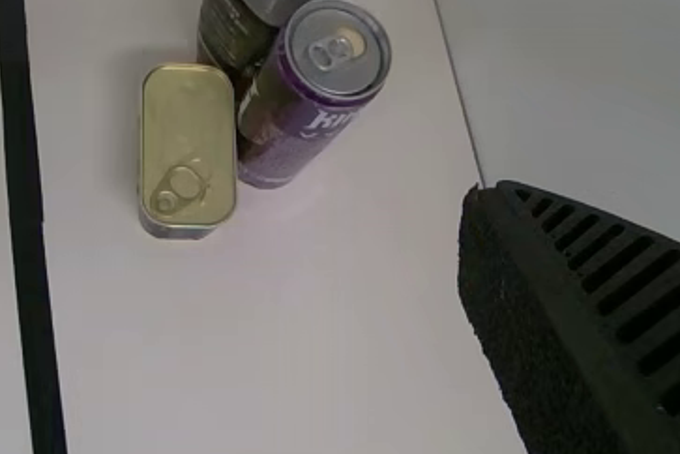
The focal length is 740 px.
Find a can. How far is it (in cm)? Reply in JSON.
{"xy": [326, 66], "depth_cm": 35.1}
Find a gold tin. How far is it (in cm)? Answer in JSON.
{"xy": [190, 126], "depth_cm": 43.6}
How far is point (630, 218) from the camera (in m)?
0.407
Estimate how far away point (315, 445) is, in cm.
44.1
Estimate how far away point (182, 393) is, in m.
0.433
